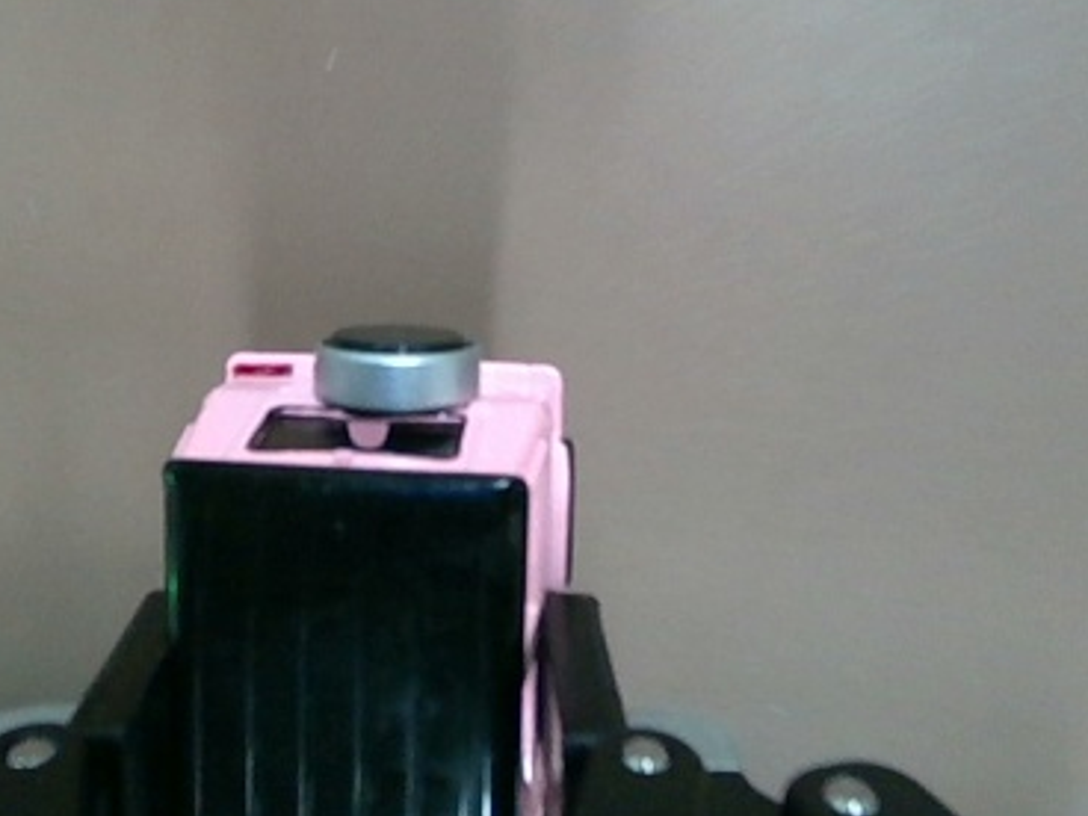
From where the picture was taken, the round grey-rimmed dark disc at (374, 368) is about 151 millimeters away.
